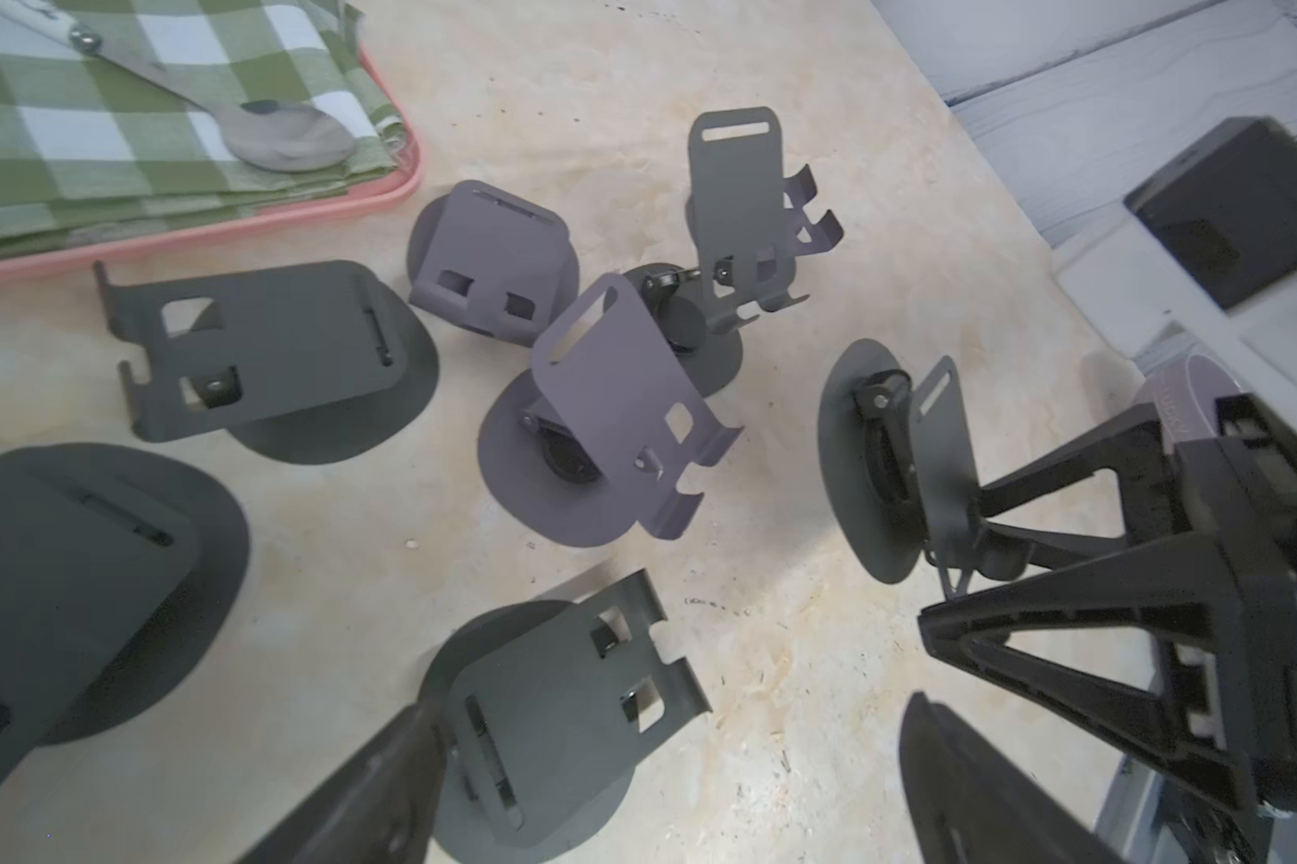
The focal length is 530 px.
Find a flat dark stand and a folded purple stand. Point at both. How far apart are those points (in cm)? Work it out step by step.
Flat dark stand: pixel (263, 347), depth ≈ 18.9 cm
Folded purple stand: pixel (490, 266), depth ≈ 24.3 cm
Offset across the image ≈ 7.7 cm
Depth offset = 24.3 - 18.9 = 5.4 cm
Total distance = √(offset across the image² + depth offset²) = √(7.7² + 5.4²) = 9.4 cm
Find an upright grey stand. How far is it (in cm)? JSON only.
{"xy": [736, 201], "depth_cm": 23.1}
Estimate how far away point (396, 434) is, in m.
0.21
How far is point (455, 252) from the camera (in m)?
0.24
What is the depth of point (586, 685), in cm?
19.2
